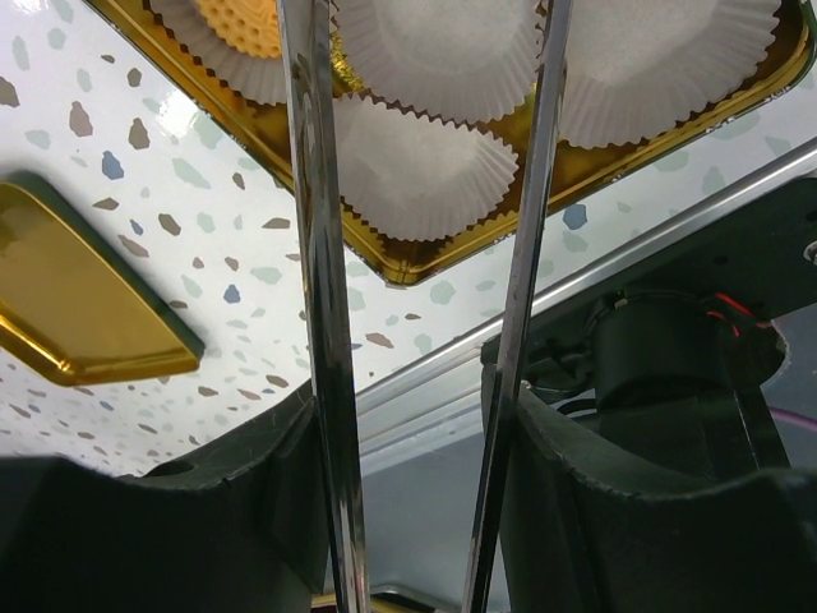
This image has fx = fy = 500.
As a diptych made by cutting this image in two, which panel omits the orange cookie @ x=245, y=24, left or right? right
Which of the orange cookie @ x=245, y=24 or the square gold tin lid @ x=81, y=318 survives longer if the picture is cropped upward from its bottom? the orange cookie
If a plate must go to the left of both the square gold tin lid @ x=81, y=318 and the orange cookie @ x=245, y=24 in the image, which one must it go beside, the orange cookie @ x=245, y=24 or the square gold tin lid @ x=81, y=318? the square gold tin lid
